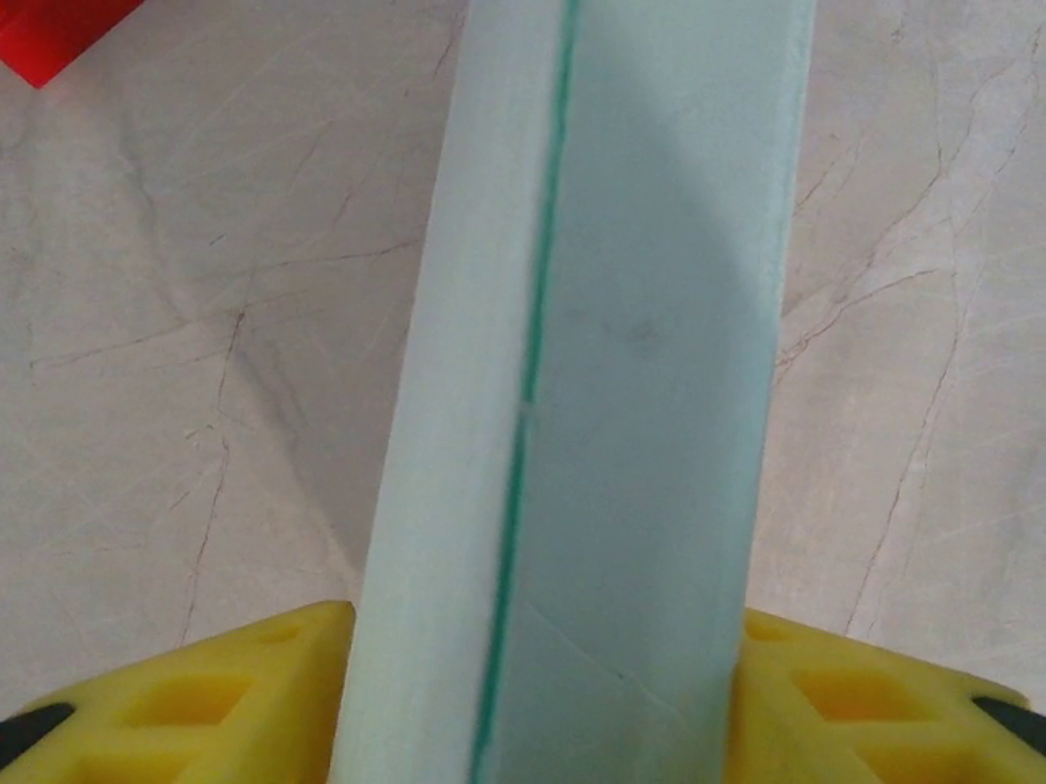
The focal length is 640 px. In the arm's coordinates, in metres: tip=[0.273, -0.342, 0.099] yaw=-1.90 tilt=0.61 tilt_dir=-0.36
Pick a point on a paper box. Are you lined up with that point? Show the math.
Paper box: at (621, 327)
Going straight down, the gripper lands at: (519, 636)
Offset right in the picture ≈ 0.010 m
Offset up in the picture ≈ 0.037 m
Picture right, in the arm's axes = (cos(yaw), sin(yaw)) = (cos(-1.90), sin(-1.90)) = (-0.323, -0.946)
Picture up, in the arm's axes = (-sin(yaw), cos(yaw)) = (0.946, -0.323)
Move = offset right × picture right + offset up × picture up = 0.010 × (-0.323, -0.946) + 0.037 × (0.946, -0.323) = (0.032, -0.021) m
New position = tip + move = (0.273, -0.342) + (0.032, -0.021) = (0.305, -0.363) m
Length of the move = √(0.032² + (-0.021)²) = 0.038 m
Lined up (within 0.02 m)? 0.038 ≥ 0.02, so no
